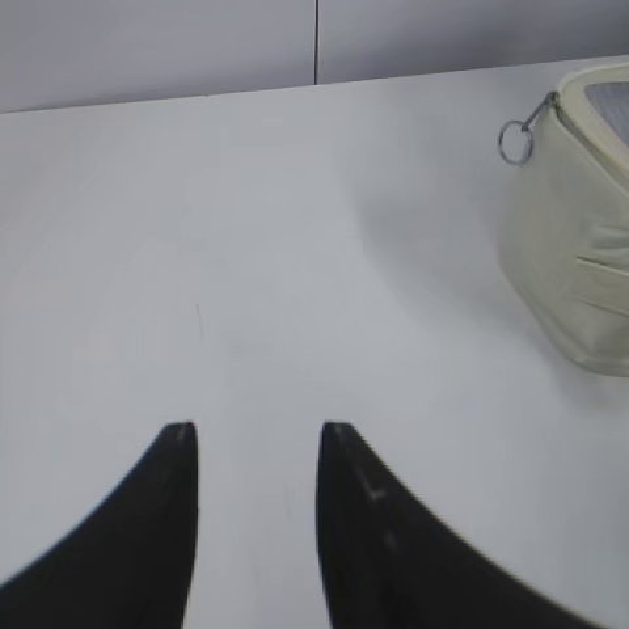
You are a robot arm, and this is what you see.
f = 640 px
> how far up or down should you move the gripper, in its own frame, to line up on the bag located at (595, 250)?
Move the gripper 0.034m down.
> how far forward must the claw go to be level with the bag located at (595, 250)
0.254m or so.
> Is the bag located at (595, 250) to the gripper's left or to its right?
For the bag located at (595, 250), it's right.
